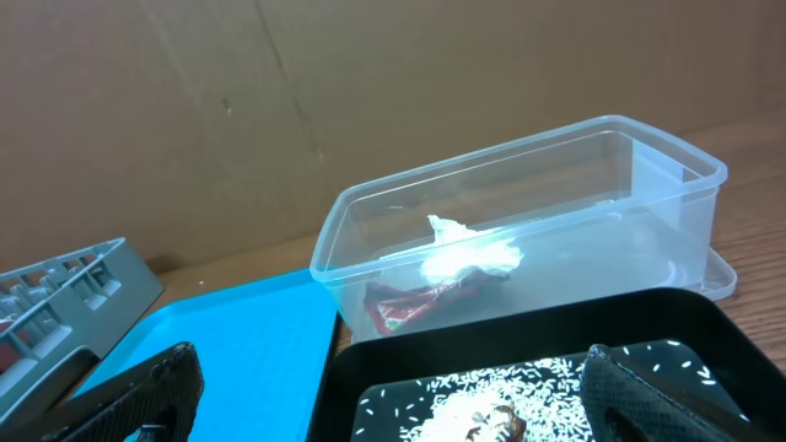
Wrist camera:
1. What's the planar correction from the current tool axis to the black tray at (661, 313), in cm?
19 cm to the right; 10 cm down.
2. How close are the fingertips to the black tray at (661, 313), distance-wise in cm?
Roughly 26 cm.
